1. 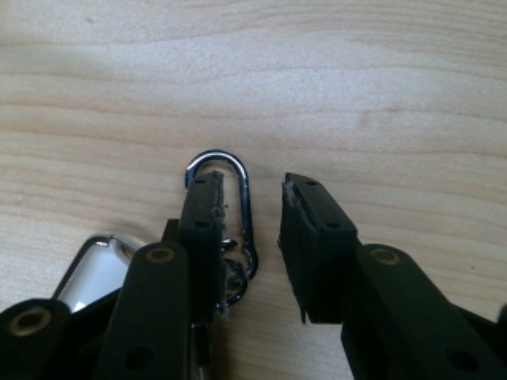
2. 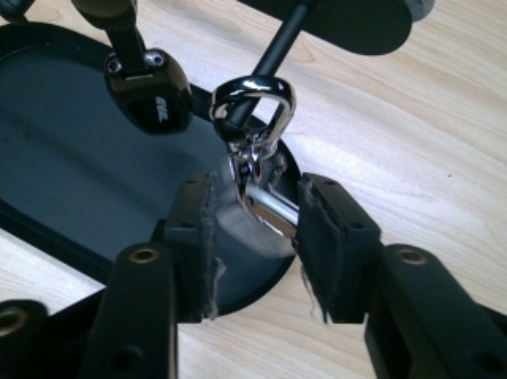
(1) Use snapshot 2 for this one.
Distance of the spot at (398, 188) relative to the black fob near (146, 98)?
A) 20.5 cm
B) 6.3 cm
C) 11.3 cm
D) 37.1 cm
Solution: A)
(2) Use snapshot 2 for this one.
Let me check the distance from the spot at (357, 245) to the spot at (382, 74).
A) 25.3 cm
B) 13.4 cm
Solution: A)
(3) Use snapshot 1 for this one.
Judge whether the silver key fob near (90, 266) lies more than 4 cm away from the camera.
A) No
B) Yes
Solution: B)
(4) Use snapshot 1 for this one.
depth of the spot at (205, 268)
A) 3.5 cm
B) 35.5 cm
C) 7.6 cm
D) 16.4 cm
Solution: C)
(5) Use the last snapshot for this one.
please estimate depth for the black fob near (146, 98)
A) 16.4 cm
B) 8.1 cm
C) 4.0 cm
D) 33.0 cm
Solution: A)
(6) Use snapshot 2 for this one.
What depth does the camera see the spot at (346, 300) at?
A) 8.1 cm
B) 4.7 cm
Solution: A)
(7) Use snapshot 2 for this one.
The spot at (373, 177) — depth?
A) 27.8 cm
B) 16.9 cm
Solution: A)
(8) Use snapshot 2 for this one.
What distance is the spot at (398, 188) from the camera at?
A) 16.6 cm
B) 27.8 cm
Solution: B)
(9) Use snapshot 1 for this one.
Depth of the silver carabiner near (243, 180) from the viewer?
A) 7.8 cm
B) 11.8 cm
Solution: B)
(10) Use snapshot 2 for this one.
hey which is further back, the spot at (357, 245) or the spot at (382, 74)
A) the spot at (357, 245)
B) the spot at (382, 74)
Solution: B)
